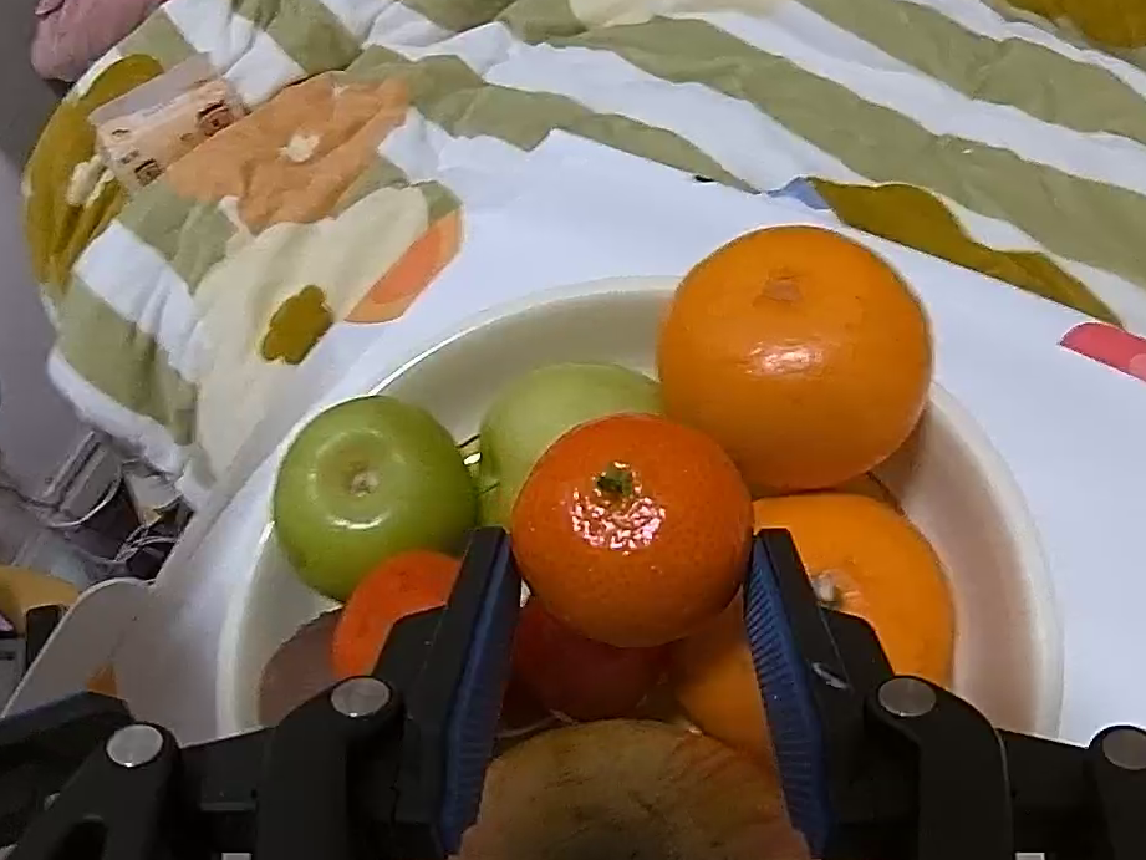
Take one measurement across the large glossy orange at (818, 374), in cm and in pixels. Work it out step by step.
Physical size ≈ 5.5 cm
Edges: (694, 266), (899, 444)
Size in the image = √((899 - 694)² + (444 - 266)²) = 271 px
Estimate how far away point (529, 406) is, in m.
0.167
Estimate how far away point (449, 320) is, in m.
0.260
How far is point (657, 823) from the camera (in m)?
0.104
